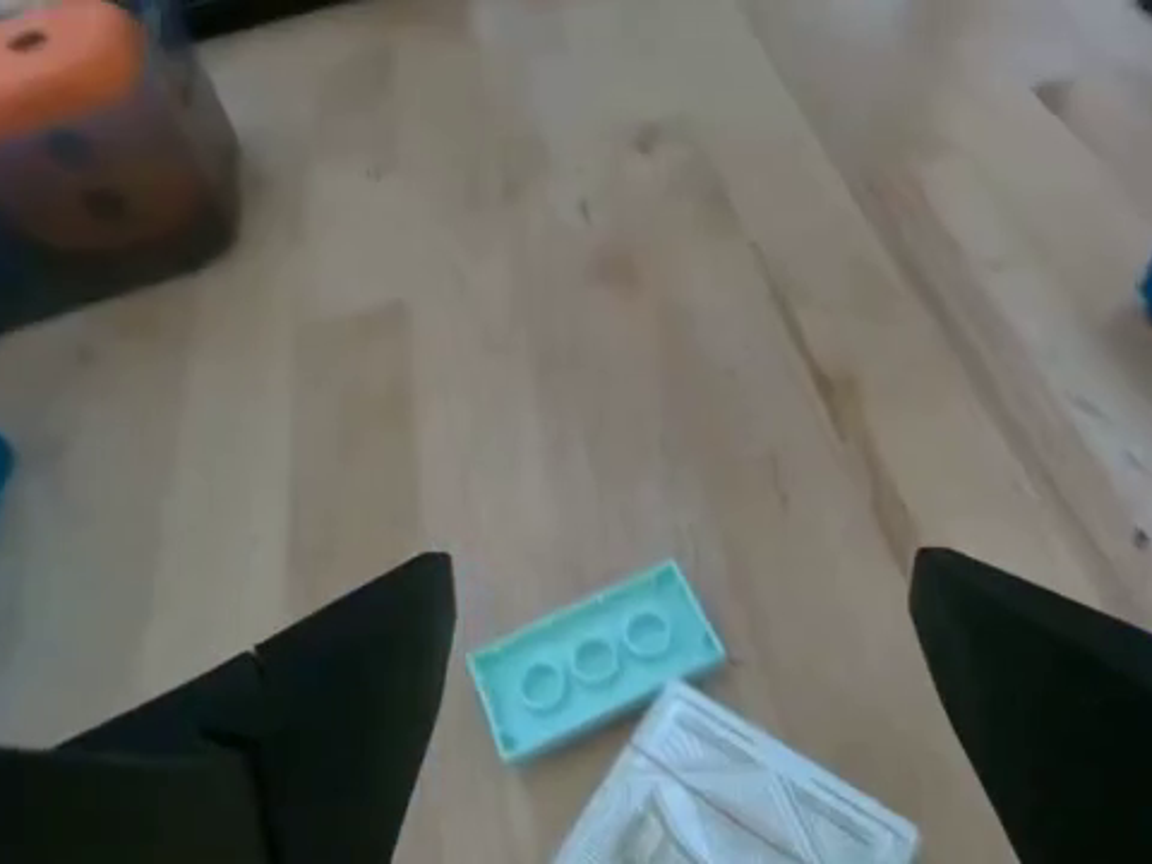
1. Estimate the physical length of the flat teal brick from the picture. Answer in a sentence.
The longest measurement of the flat teal brick is around 6.4 centimetres.
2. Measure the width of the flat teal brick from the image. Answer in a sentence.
The real width of the flat teal brick is roughly 3.3 centimetres.
